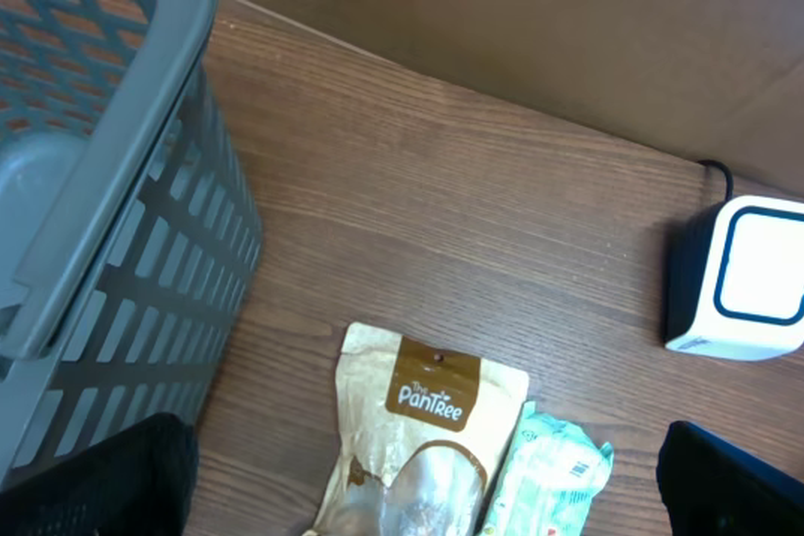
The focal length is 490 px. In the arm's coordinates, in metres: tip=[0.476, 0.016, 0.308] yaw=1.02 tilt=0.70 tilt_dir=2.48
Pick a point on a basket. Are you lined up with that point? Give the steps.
Basket: at (104, 226)
Where the gripper would land, going straight down: (389, 404)
Error right in the image ≈ -0.086 m
Error up in the image ≈ 0.054 m
Image right, in the arm's axes = (cos(yaw), sin(yaw)) = (cos(1.02), sin(1.02)) = (0.523, 0.852)
Image up, in the arm's axes = (-sin(yaw), cos(yaw)) = (-0.852, 0.523)
Move = error right × image right + error up × image up = -0.086 × (0.523, 0.852) + 0.054 × (-0.852, 0.523) = (-0.091, -0.045) m
Target = tip + move = (0.476, 0.016) + (-0.091, -0.045) = (0.385, -0.029) m
Length of the move = √((-0.091)² + (-0.045)²) = 0.102 m
Lined up (within 0.02 m)? 0.102 ≥ 0.02, so no
